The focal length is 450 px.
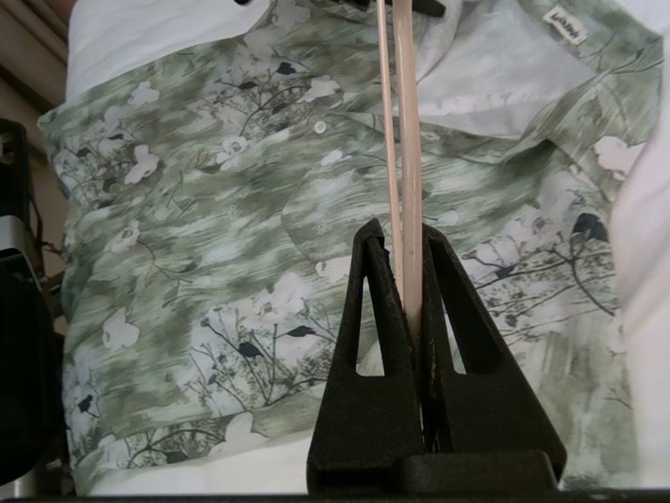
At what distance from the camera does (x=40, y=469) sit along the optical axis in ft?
1.33

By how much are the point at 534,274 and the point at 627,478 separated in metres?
0.12

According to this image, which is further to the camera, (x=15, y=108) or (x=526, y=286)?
(x=15, y=108)

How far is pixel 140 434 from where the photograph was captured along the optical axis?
1.127ft

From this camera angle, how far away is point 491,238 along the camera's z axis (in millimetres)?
318

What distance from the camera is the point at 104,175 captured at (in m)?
0.54

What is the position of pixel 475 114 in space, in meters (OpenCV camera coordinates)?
(0.122, -0.118, 0.382)

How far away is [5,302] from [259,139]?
0.29 m

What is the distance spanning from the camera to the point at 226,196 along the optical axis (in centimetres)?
44.1

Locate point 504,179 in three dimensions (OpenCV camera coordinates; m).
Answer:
(0.134, -0.057, 0.346)

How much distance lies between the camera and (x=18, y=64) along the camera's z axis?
1382 millimetres

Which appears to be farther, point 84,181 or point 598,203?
point 84,181

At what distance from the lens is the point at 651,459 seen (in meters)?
0.23

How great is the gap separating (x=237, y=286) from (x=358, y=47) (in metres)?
0.28

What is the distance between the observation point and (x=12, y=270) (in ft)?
1.75

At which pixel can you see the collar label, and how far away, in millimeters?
(565, 25), 379 millimeters

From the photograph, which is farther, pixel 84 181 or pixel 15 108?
pixel 15 108

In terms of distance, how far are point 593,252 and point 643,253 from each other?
2.13 inches
